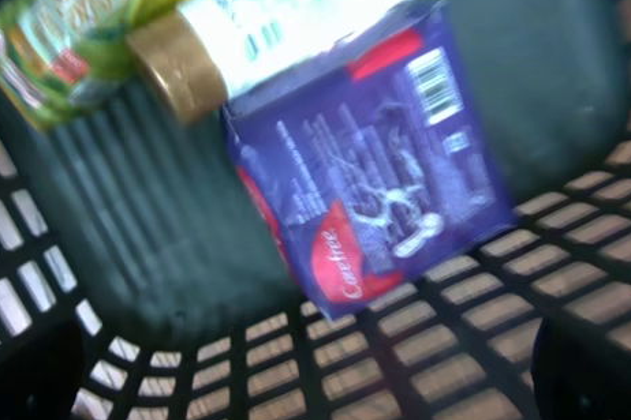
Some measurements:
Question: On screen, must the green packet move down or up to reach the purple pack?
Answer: Down.

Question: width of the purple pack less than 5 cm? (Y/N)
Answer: N.

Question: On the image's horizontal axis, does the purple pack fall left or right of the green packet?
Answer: Right.

